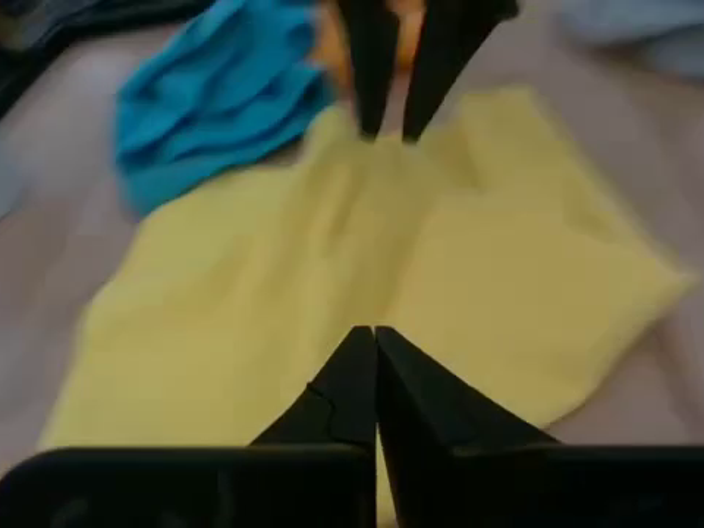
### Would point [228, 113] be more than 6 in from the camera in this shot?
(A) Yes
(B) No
(A) Yes

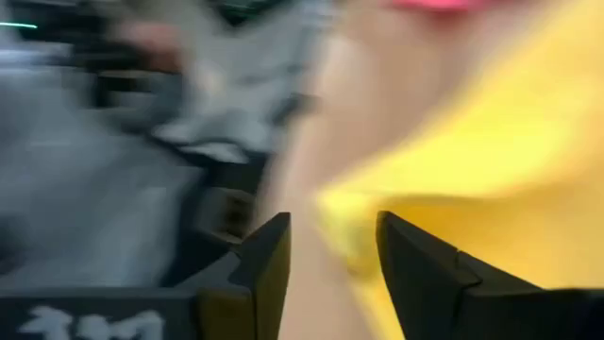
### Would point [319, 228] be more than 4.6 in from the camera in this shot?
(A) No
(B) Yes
(B) Yes

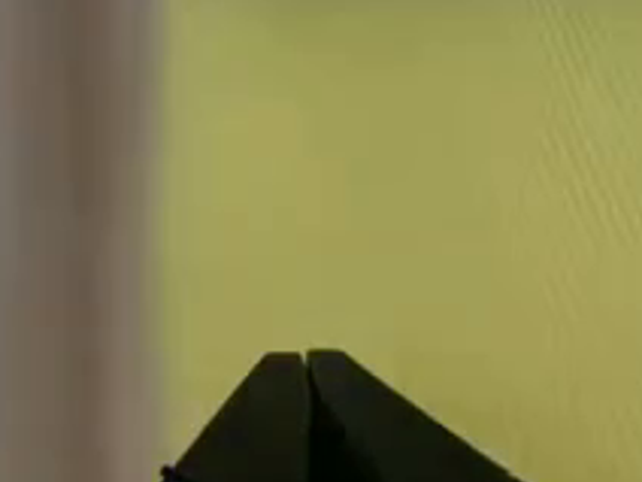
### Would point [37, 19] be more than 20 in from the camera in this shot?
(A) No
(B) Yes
(A) No

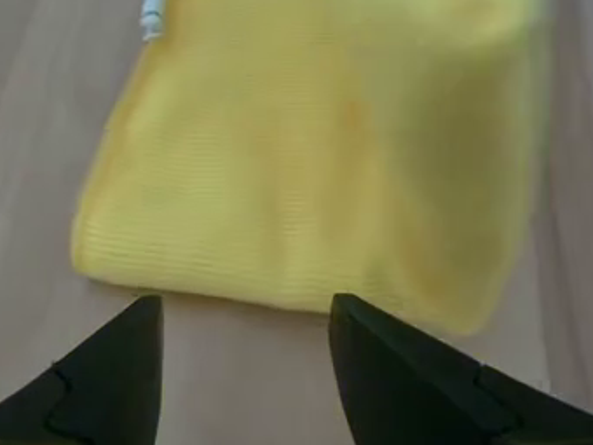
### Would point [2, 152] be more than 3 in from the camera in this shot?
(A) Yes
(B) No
(A) Yes

